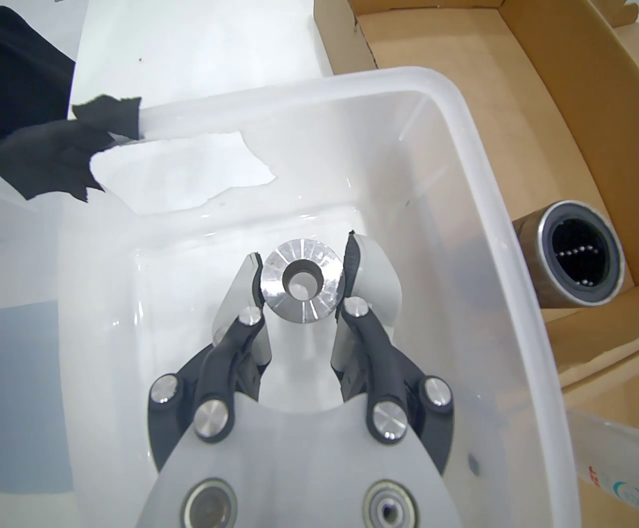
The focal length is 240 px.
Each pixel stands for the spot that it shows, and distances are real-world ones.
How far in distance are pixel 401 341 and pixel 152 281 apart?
0.580ft

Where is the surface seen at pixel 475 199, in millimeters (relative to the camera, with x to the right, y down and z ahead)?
(56, -19, 79)

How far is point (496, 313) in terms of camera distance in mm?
77

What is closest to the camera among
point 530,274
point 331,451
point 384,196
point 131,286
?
point 331,451

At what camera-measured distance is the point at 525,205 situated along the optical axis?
0.581 ft

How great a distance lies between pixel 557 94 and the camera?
19.4cm

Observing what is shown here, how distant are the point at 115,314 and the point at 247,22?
0.920 feet

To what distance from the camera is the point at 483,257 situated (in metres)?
0.08

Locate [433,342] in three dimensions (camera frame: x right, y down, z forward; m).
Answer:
(0.062, 0.045, 0.119)

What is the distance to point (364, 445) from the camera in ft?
0.17

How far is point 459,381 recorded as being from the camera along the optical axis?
0.10 metres

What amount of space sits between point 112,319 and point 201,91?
0.635 feet

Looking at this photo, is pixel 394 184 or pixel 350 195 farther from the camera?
pixel 350 195

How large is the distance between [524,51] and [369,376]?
339mm

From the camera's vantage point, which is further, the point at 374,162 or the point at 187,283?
the point at 187,283

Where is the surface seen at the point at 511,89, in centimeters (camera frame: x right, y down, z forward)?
(18.3, -15.0, 20.0)

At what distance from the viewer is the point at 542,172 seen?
0.602 feet

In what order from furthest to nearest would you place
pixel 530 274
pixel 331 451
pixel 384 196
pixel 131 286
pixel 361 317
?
pixel 131 286, pixel 384 196, pixel 530 274, pixel 361 317, pixel 331 451

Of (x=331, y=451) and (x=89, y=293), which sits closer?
(x=331, y=451)

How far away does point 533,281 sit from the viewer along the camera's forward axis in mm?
105

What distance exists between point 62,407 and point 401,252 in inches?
9.65

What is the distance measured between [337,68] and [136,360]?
10.30 inches

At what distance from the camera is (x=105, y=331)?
0.516 ft
